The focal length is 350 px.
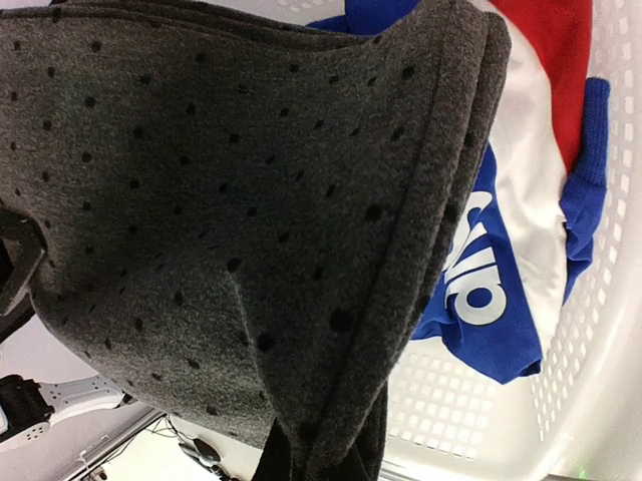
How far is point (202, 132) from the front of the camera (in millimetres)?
132

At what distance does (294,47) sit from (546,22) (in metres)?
0.108

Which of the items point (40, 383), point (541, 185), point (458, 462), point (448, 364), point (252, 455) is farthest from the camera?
point (252, 455)

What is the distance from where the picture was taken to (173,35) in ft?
0.404

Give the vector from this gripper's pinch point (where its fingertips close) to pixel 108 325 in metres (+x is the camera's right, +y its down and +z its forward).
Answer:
(-0.084, -0.017, 0.029)

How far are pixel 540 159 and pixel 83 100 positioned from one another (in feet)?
0.679

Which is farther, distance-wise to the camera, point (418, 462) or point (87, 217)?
point (418, 462)

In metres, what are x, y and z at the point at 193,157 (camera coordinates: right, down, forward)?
(-0.050, -0.034, 0.133)

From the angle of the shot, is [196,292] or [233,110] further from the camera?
[233,110]

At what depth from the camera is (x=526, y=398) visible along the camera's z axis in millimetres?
202

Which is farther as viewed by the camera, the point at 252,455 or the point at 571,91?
the point at 252,455

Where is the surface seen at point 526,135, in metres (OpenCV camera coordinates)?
(0.090, -0.045, 0.123)

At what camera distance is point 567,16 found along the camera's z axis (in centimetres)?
9.3

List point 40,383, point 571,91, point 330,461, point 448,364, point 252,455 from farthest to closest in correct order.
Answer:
1. point 252,455
2. point 40,383
3. point 448,364
4. point 571,91
5. point 330,461

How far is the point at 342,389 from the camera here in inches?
2.63

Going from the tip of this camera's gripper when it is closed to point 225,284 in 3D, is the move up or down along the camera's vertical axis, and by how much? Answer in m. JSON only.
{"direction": "up", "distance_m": 0.039}

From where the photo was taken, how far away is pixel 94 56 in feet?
0.397

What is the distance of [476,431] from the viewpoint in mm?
210

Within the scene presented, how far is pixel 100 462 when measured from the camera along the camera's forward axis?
69.0 cm

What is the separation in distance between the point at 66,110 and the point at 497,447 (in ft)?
1.074

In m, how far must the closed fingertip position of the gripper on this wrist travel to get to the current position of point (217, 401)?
0.038

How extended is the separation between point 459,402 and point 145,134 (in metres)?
0.279

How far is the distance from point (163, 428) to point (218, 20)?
107.4 centimetres

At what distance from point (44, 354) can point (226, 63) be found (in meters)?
0.833

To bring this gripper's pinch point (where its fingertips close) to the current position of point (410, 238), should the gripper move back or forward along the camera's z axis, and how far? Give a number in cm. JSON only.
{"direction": "back", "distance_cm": 2.5}

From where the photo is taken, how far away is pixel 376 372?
0.217 feet

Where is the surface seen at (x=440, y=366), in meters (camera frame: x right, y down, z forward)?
(0.112, 0.110, 0.277)
